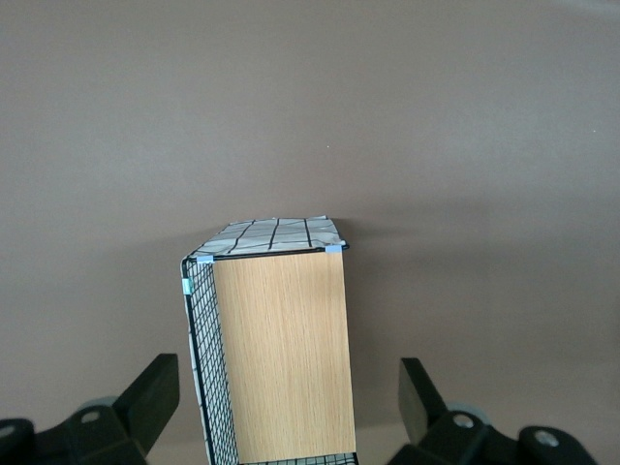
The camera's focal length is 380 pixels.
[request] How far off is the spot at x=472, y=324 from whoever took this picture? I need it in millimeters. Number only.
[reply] 591
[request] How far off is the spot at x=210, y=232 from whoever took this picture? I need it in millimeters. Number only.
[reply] 564
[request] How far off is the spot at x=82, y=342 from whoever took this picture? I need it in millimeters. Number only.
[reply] 575
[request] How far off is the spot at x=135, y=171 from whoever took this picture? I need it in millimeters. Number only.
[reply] 541
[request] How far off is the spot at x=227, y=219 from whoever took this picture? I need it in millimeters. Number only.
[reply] 558
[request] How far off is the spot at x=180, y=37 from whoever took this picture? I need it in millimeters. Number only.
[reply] 517
